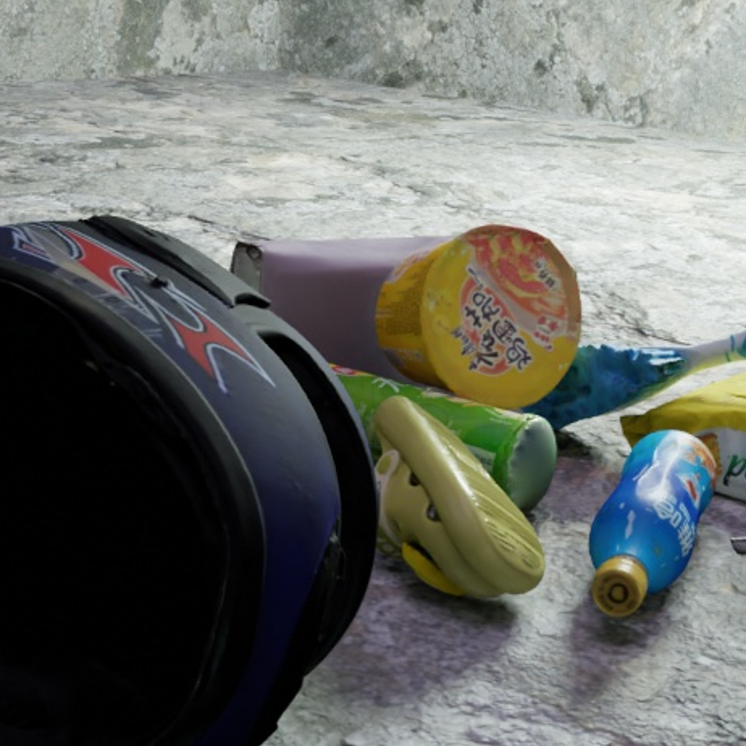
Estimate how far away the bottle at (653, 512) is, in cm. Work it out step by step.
Opposite edges: (694, 435), (605, 612)
Actual span ≈ 12.6 cm
Span in the image = √((694 - 605)² + (612 - 435)²) = 198 px
Focal length ≈ 1480 px
Distance from the camera = focal length · actual span / span in the image = 1480 · 12.6 / 198 = 94.2 cm
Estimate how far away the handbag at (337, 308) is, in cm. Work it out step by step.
Opposite edges: (239, 241), (446, 241)
Actual span ≈ 16.9 cm
Span in the image = 446 - 239 = 207 px
Distance from the camera = focal length · actual span / span in the image = 1480 · 16.9 / 207 = 120.8 cm
